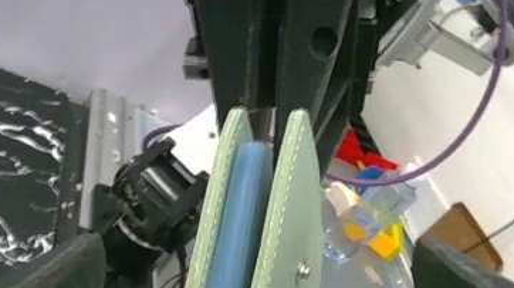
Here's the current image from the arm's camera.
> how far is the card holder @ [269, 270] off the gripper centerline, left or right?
3 mm right
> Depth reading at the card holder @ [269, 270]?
126 mm
